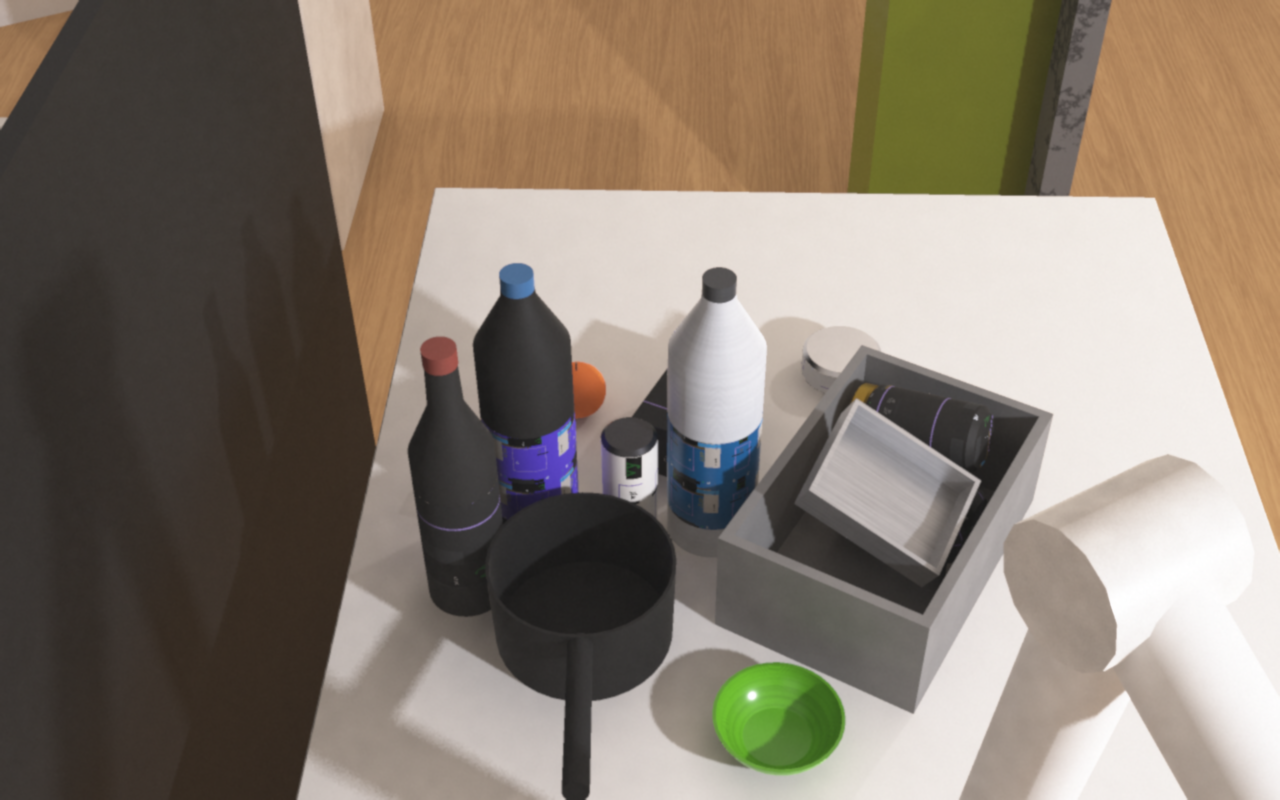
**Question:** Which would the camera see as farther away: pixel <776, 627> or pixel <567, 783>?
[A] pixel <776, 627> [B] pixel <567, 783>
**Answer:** [A] pixel <776, 627>

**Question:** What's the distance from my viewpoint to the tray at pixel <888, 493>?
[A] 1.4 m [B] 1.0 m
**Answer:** [A] 1.4 m

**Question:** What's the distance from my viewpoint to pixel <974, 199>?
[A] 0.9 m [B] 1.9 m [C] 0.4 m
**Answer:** [B] 1.9 m

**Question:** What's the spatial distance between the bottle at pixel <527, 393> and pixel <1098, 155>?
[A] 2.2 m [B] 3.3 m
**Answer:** [A] 2.2 m

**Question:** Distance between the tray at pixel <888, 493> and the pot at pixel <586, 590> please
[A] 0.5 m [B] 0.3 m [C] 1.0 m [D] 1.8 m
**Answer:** [B] 0.3 m

